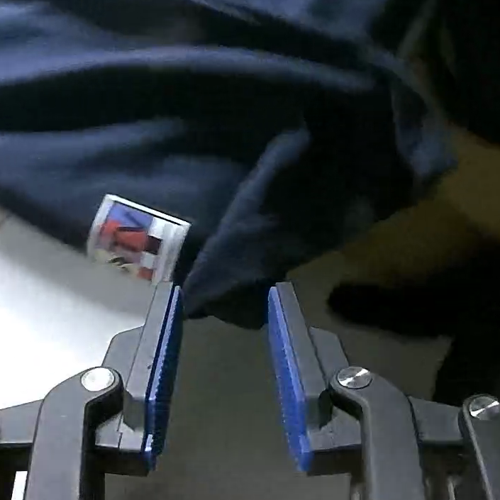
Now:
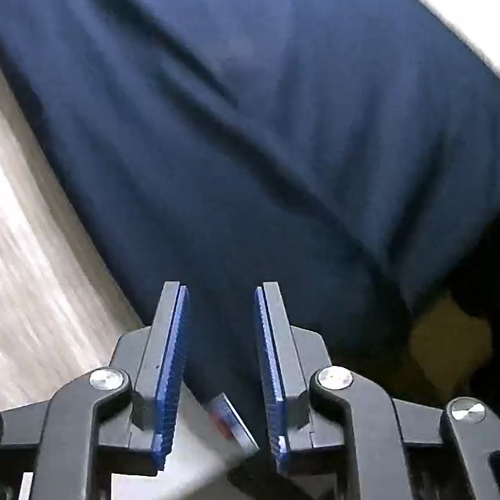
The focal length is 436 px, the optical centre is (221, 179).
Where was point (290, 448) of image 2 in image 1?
on the gripper
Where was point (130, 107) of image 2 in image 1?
out of view
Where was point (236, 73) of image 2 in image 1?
out of view
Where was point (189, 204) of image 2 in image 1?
[2, 68]
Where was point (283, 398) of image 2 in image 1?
on the gripper
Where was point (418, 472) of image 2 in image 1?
on the gripper
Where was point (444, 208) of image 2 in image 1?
out of view
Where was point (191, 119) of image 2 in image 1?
out of view
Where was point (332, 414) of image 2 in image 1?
on the gripper
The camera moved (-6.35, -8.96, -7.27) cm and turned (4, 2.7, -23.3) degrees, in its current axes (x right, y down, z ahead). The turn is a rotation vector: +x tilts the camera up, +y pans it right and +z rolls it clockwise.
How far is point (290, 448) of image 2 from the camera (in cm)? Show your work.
Same point in image 1: it moves with the camera, so can't triangulate
Depth ≈ 6.4 cm
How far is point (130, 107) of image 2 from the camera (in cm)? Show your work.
Same point in image 1: out of view, so can't triangulate
Depth ≈ 26.9 cm
